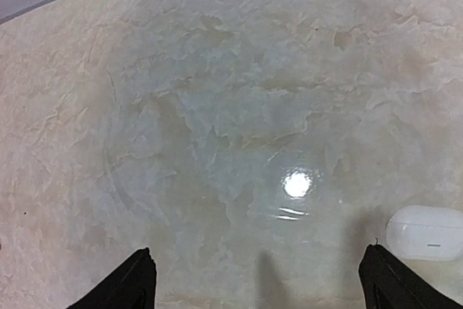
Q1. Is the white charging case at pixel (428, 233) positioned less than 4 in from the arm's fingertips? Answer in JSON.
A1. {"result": false}

